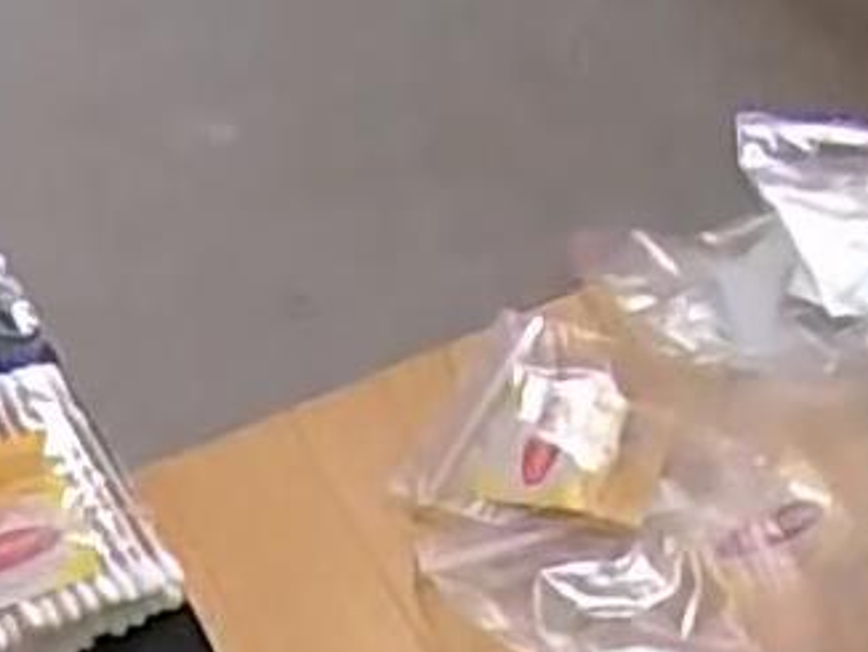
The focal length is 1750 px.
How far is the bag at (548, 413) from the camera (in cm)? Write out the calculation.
Edge pixels: (406, 465), (662, 464)
Actual size ≈ 6.4 cm
Size in pixels = √((662 - 406)² + (465 - 464)²) = 256 px
Distance = focal length × actual size / size in pixels = 1750 × 6.4 / 256 = 43.8 cm
